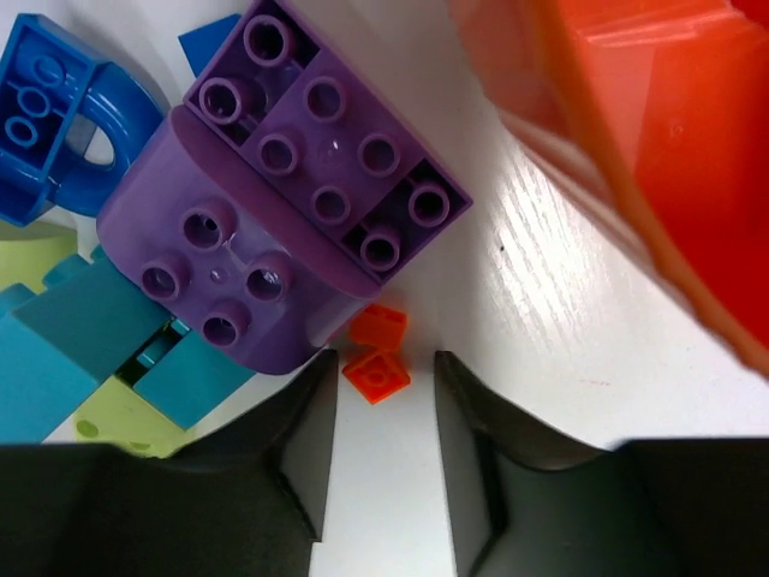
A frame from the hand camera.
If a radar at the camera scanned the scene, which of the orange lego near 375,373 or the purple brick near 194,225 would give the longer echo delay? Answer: the orange lego
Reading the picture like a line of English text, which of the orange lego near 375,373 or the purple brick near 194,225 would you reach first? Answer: the purple brick
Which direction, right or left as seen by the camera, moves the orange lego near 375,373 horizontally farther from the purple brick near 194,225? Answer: right
